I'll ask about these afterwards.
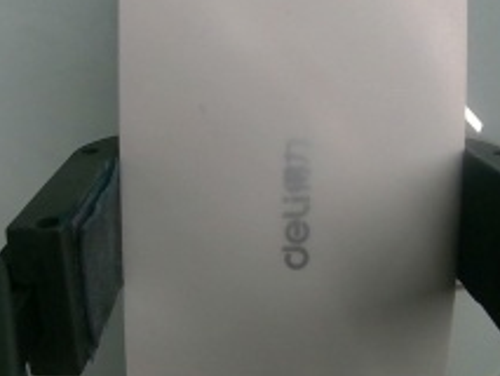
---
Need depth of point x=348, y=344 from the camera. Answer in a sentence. The camera sees point x=348, y=344 at a depth of 9.5 cm.
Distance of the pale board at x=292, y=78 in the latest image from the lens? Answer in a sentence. The distance between the lens and the pale board at x=292, y=78 in the latest image is 8.7 cm.
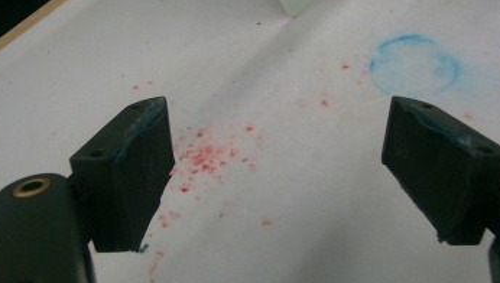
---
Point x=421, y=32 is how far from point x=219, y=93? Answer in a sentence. From point x=219, y=93 to point x=421, y=32 it is 13.2 cm.
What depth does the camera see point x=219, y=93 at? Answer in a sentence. The camera sees point x=219, y=93 at a depth of 21.2 cm.
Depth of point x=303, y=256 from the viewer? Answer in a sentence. Along the camera's viewing axis, point x=303, y=256 is 13.9 cm out.
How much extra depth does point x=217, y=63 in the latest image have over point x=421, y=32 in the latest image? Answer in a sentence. Relative to point x=421, y=32 in the latest image, point x=217, y=63 in the latest image is further back by 4.6 cm.
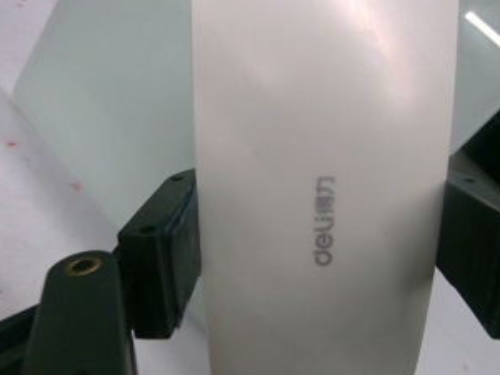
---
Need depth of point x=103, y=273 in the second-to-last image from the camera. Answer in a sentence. Point x=103, y=273 in the second-to-last image sits 16.7 cm from the camera.
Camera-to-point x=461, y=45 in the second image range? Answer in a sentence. Relative to the camera, point x=461, y=45 in the second image sits at a depth of 16.9 cm.
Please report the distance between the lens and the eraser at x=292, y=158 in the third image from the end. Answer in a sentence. From the lens, the eraser at x=292, y=158 in the third image from the end is about 8.9 cm away.
